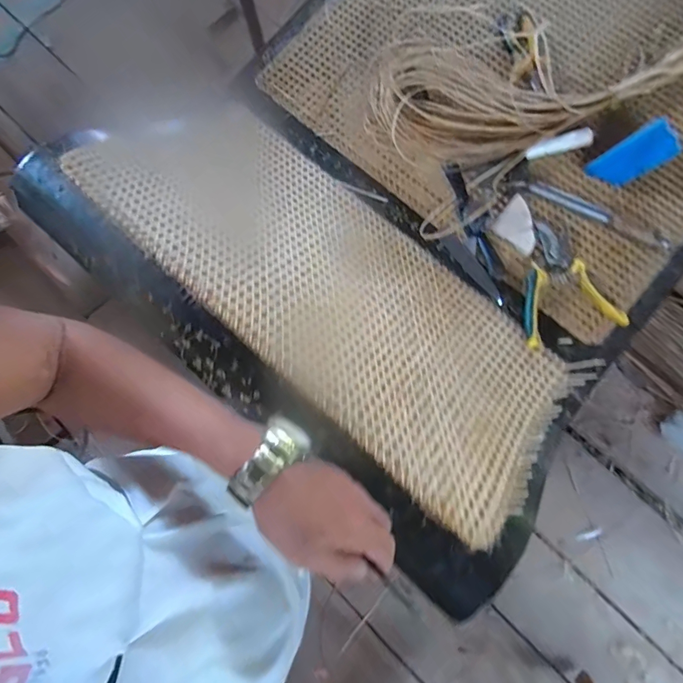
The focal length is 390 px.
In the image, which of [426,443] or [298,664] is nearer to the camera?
[426,443]

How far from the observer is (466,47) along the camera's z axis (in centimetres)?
63.5

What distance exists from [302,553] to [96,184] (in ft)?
1.665

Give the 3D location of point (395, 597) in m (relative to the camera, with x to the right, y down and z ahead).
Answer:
(0.165, 0.778, 1.196)

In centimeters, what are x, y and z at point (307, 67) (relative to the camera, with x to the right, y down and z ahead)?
(-5.8, -46.1, 66.3)

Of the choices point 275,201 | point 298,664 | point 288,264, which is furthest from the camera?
point 298,664

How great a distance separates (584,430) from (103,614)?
1.399 metres

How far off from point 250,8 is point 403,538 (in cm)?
167.6

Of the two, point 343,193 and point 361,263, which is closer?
point 361,263

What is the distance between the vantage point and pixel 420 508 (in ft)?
1.357

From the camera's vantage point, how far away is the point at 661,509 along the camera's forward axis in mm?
1194

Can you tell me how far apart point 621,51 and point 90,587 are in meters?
0.911

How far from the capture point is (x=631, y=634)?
112.1cm

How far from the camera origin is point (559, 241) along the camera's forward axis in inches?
22.77

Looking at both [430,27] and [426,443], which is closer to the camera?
[426,443]

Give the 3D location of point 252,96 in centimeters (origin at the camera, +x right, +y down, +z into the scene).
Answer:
(-15.0, -41.2, 66.2)

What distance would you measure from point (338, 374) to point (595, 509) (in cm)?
115.3

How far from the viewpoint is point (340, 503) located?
0.307 m

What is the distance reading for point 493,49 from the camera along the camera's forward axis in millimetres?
635

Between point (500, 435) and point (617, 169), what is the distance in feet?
1.434

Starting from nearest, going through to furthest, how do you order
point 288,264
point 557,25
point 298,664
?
point 288,264 < point 557,25 < point 298,664

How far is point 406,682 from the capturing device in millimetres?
1174

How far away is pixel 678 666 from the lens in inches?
42.76
